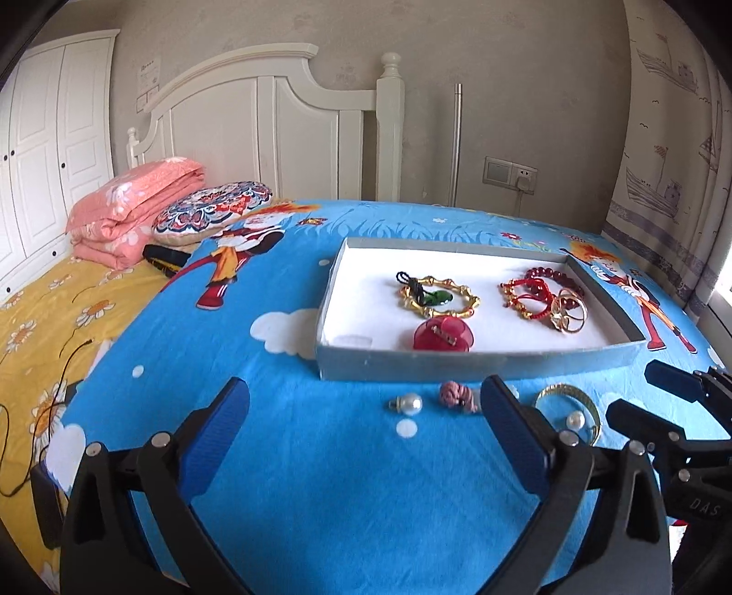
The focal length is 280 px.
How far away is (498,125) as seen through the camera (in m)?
0.658

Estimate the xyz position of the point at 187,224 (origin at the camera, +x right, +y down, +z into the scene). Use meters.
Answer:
(-0.432, -0.188, 0.573)

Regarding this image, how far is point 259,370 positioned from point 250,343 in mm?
31

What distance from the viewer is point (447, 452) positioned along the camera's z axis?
0.139 metres

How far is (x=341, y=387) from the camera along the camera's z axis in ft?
0.586

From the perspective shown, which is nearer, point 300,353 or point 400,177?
point 300,353

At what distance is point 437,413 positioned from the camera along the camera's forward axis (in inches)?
6.38

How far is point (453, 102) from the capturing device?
0.607 meters

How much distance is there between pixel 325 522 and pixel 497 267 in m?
0.298

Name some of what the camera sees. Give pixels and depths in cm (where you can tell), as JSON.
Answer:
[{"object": "red cord bracelet", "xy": [526, 293]}, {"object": "pink trinket", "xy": [458, 396], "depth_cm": 15.5}, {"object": "red flower brooch", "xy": [443, 337], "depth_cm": 18.4}, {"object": "green pendant", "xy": [439, 296], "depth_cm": 24.8}, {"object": "gold bangle", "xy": [572, 403]}, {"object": "grey tray", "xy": [476, 362], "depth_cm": 16.5}]

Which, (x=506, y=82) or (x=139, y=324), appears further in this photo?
(x=506, y=82)

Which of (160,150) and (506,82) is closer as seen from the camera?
(506,82)

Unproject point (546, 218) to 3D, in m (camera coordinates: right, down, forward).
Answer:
(0.590, -0.270, 0.755)

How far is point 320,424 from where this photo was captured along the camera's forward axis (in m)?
0.155

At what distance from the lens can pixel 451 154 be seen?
75.7 cm

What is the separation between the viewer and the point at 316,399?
0.170 m

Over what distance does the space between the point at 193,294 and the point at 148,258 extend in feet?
2.127

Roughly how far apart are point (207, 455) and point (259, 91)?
3.578ft
